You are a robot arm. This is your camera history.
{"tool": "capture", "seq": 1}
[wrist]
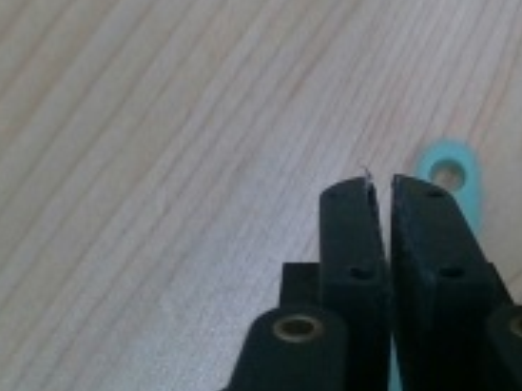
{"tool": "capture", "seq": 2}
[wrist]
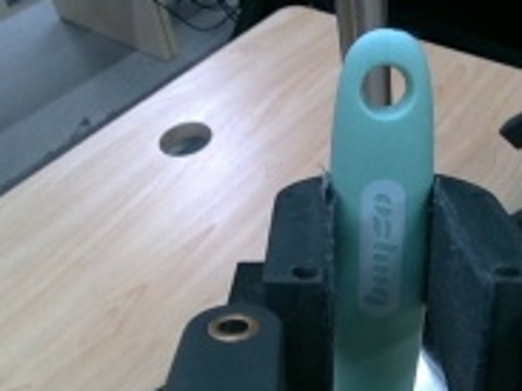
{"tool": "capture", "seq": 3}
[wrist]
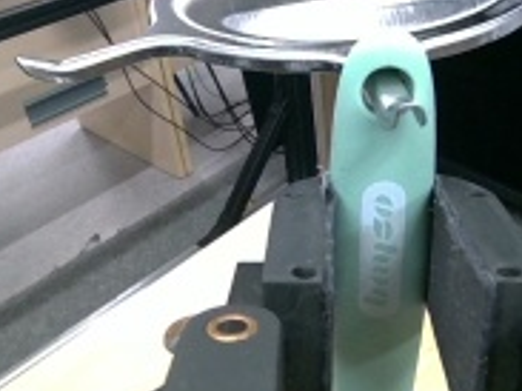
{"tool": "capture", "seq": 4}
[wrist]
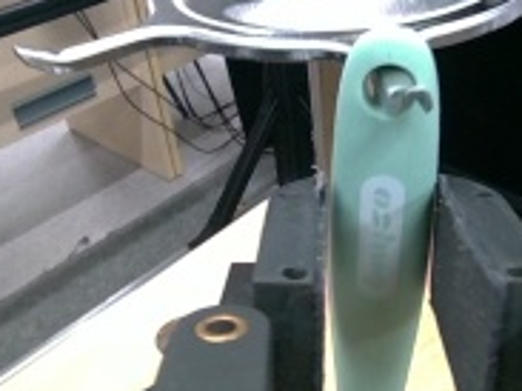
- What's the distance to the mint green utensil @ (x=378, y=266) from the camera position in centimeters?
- 12 cm
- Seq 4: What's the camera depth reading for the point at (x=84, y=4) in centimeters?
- 121 cm
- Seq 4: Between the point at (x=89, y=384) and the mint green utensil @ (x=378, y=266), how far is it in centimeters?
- 49 cm
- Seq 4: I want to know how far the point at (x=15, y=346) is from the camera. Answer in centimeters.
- 147 cm
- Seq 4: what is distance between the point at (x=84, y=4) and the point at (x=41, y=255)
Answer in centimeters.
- 79 cm
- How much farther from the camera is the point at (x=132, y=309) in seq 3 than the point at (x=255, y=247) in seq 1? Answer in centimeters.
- 48 cm
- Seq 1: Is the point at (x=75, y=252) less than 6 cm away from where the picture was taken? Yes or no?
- no
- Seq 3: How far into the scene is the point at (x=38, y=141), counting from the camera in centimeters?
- 228 cm
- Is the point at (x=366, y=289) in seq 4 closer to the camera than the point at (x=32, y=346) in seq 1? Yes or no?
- yes
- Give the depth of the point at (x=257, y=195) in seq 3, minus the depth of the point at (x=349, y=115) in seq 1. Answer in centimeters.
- 188 cm
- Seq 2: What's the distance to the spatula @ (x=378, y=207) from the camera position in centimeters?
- 11 cm
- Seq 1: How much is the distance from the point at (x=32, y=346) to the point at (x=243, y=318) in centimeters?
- 5 cm
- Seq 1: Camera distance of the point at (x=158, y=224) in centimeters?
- 15 cm
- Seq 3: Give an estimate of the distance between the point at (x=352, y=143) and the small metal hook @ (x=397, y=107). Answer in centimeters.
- 1 cm
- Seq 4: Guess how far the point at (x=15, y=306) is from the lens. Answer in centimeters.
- 158 cm
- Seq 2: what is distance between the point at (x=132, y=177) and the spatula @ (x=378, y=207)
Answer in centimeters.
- 47 cm
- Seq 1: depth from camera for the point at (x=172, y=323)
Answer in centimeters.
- 14 cm
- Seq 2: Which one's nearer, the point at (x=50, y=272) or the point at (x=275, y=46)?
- the point at (x=50, y=272)
